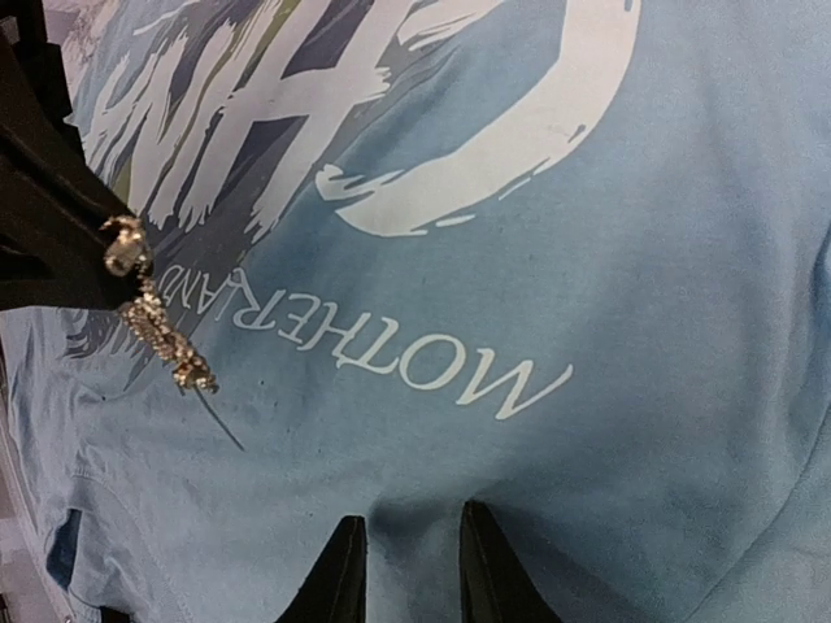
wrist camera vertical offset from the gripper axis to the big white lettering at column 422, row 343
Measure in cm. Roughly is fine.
up by 4

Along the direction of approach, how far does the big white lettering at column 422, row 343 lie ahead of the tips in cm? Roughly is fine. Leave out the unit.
3

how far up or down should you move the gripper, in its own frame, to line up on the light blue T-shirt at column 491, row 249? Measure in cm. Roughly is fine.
up by 6

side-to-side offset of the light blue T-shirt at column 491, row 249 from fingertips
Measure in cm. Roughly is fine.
right by 2

